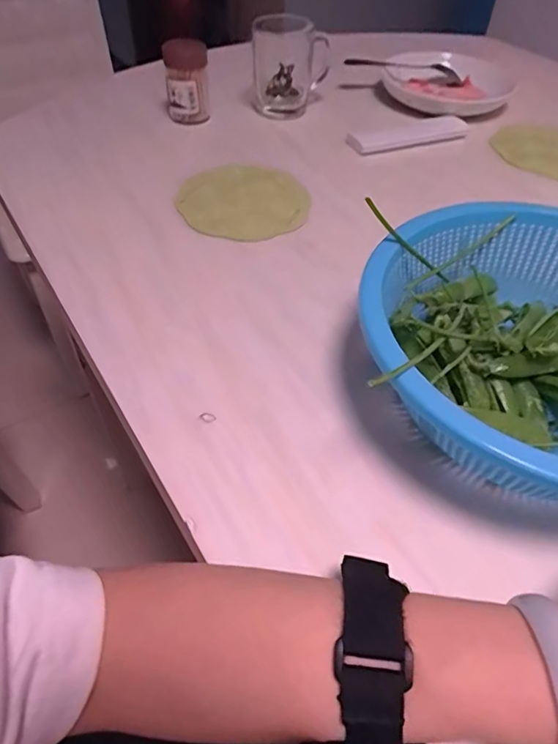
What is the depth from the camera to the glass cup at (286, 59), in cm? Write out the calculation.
Edges: (288, 13), (288, 118)
True span across the line of sight ≈ 13.0 cm
Apparent span = 118 - 13 = 105 px
Focal length ≈ 510 px
Depth = focal length * true span / apparent span = 510 * 13.0 / 105 = 63.1 cm
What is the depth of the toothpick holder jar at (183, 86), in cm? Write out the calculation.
Edges: (183, 38), (188, 124)
True span across the line of sight ≈ 10.1 cm
Apparent span = sqrt((188 - 183)^2 + (124 - 38)^2) = 86 px
Depth = focal length * true span / apparent span = 510 * 10.1 / 86 = 59.9 cm
